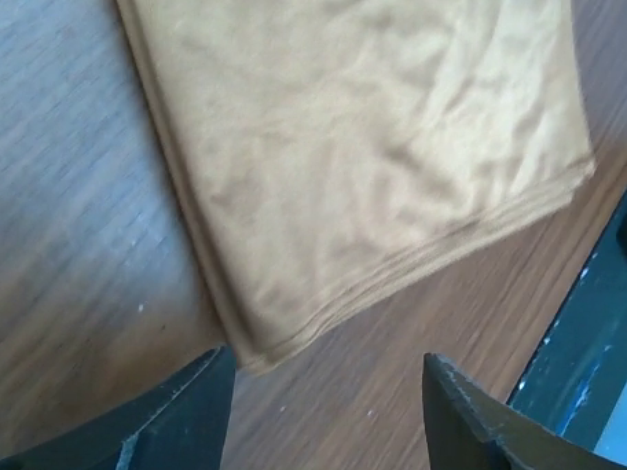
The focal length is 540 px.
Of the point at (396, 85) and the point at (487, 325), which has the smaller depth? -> The point at (396, 85) is closer to the camera.
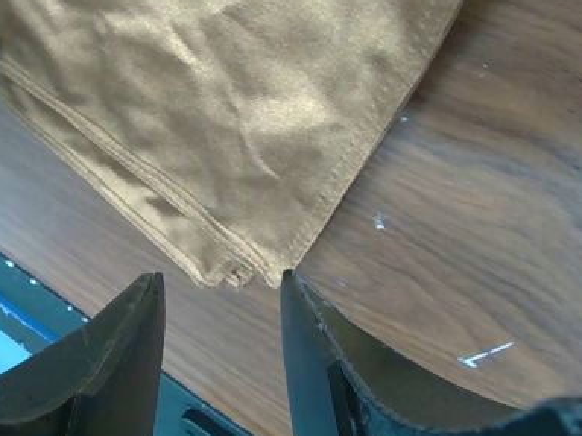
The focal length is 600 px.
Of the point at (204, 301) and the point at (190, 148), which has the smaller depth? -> The point at (190, 148) is closer to the camera.
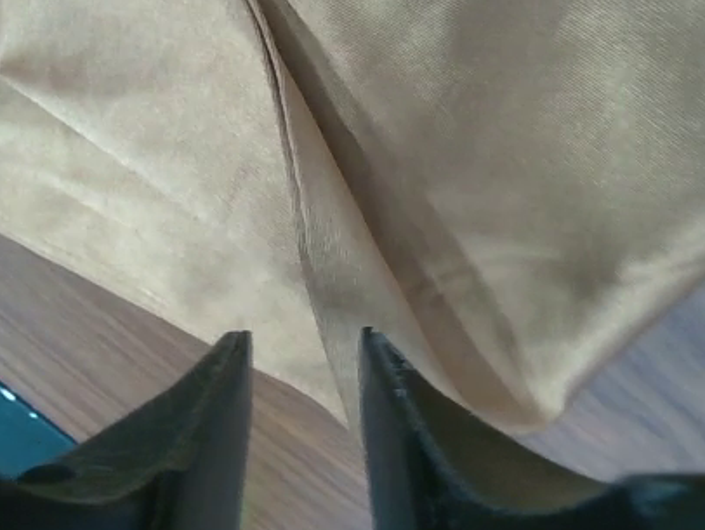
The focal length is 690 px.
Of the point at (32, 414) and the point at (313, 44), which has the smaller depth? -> The point at (313, 44) is closer to the camera.
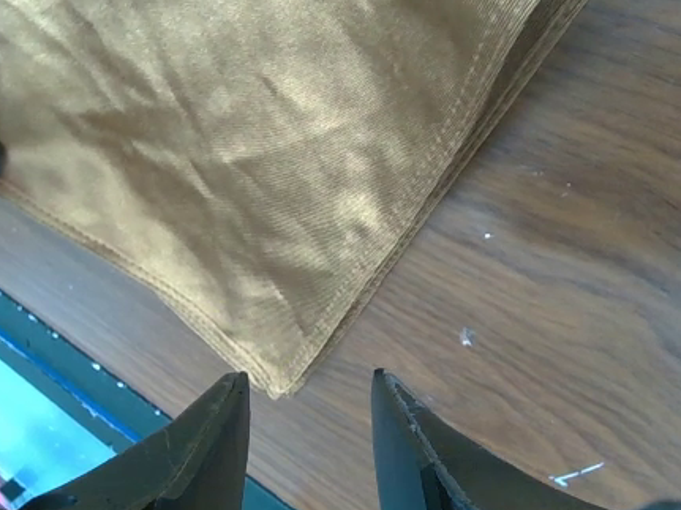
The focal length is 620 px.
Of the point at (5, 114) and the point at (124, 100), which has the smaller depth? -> The point at (124, 100) is closer to the camera.
